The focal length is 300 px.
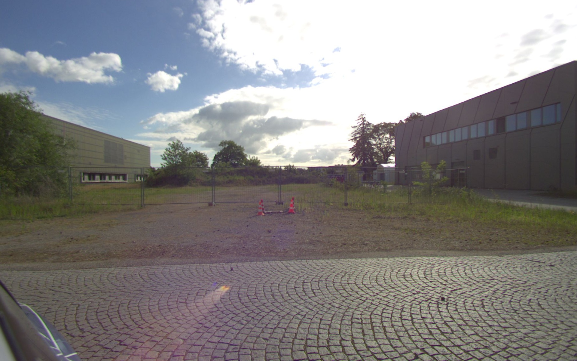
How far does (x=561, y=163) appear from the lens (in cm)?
2413

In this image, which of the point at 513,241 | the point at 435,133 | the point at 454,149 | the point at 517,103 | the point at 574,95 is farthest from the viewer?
the point at 435,133

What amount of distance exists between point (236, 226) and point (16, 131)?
16156 mm

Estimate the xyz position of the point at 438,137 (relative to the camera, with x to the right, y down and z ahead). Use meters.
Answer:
(21.82, -5.71, 42.39)

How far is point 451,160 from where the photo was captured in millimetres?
37504

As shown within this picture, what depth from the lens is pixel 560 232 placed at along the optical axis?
26.8 ft

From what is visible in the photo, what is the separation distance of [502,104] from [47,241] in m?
36.4

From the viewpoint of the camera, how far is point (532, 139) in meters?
26.6

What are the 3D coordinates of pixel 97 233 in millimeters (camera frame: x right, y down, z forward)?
(-5161, 1454, 8307)

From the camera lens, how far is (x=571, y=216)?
10.4 meters

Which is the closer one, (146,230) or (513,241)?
(513,241)

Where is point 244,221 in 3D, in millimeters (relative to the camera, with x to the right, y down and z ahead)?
(-1346, 1396, 10151)

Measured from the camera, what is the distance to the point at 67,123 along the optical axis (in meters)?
46.9

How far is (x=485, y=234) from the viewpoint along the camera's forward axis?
799cm

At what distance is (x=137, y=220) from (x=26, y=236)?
3.25 meters

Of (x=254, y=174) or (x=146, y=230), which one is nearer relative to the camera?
(x=146, y=230)

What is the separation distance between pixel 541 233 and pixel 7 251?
41.7ft

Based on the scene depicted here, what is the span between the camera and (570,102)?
23.3m

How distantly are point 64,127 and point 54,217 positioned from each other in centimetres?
4364

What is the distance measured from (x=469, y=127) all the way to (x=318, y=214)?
31343 mm

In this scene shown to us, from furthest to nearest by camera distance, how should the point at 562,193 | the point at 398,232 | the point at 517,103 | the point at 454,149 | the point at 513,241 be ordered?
the point at 454,149 > the point at 517,103 > the point at 562,193 > the point at 398,232 > the point at 513,241

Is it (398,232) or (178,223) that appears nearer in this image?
(398,232)

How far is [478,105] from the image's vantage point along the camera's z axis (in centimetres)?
3290
